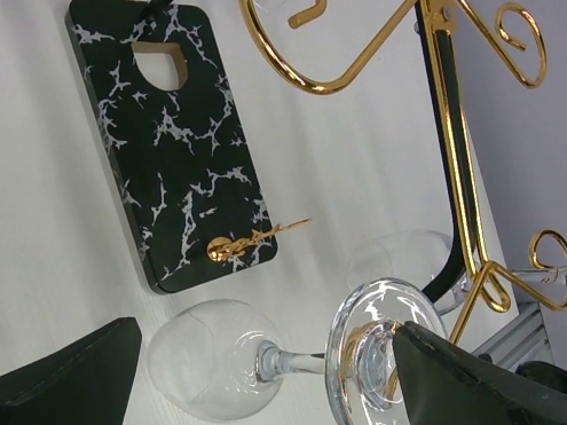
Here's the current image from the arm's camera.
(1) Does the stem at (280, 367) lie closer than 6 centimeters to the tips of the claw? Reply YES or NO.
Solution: NO
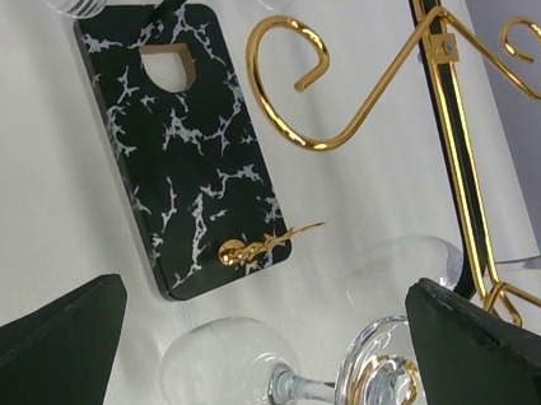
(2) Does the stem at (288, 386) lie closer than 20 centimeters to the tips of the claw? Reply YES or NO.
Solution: YES
